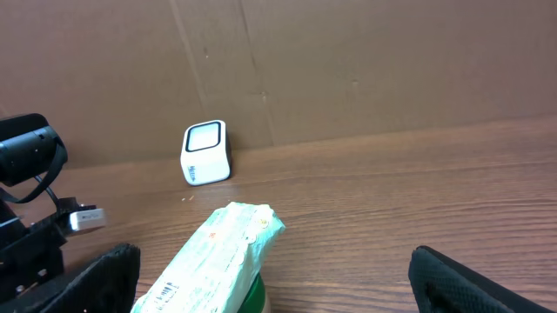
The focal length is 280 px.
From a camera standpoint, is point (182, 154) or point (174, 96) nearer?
point (182, 154)

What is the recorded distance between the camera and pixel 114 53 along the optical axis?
0.64 meters

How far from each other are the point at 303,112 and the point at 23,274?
1.644ft

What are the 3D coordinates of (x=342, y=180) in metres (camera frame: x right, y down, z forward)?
(0.110, 0.041, 0.467)

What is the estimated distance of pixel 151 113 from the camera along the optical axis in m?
0.69

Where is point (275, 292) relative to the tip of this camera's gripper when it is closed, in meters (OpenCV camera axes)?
(0.000, 0.111, 0.205)

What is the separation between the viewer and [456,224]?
33.0 cm

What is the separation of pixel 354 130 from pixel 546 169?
308 millimetres

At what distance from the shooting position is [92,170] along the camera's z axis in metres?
0.76

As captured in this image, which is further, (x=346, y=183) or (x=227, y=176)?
(x=227, y=176)

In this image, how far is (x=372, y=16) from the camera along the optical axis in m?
0.50

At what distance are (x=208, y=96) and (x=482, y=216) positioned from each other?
1.785 ft

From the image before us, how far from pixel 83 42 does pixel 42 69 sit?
0.544 feet

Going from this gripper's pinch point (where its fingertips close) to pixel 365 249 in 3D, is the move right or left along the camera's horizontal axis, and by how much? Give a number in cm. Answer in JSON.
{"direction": "right", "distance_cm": 10.5}

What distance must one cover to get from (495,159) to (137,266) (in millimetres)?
507

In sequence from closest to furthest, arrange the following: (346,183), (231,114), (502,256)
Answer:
1. (502,256)
2. (346,183)
3. (231,114)

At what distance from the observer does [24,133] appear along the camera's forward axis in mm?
302

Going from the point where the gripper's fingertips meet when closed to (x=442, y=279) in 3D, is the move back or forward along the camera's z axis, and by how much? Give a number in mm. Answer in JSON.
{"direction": "back", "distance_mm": 19}

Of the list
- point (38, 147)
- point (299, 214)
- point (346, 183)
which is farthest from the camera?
point (346, 183)

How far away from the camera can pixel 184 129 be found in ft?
2.28

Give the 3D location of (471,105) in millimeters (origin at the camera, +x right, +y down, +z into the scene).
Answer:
(373, -95, 534)

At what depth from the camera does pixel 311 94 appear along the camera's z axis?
0.59m

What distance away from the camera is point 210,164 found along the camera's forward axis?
533 millimetres

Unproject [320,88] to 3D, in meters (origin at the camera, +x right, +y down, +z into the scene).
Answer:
(0.092, -0.138, 0.578)

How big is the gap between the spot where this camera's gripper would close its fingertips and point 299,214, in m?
0.32

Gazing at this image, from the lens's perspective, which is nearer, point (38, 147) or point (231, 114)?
point (38, 147)

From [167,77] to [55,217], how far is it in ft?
1.32
